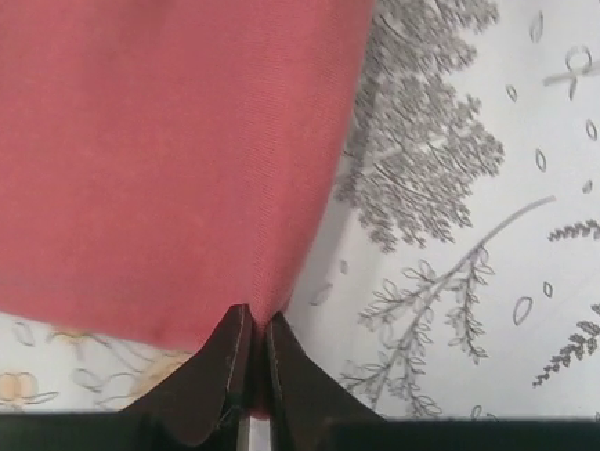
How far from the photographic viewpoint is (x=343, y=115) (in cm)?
15.8

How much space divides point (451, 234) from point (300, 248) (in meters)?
0.046

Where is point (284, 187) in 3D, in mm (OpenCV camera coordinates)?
(-5, -11, 155)

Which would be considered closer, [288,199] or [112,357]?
[288,199]

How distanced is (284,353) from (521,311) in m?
0.088

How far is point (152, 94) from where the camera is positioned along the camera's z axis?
173 millimetres

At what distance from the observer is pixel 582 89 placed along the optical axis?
0.161 m

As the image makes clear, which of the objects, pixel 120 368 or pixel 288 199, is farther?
pixel 120 368

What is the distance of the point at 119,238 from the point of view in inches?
6.80

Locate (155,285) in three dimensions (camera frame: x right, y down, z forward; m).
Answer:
(-0.047, 0.019, 0.171)

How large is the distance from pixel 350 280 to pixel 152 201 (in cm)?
6.8

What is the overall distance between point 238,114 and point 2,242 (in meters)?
0.093

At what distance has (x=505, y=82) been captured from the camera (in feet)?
0.537

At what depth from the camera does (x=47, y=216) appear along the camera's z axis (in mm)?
176

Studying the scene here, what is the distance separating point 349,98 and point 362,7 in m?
0.025

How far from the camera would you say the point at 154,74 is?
17.3 centimetres

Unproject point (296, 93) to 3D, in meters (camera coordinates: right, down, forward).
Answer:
(-0.001, -0.037, 0.155)

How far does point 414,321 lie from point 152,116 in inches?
4.10

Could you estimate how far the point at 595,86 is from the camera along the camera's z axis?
0.160 m

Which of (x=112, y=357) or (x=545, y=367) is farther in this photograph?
(x=112, y=357)

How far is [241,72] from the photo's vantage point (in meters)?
0.164
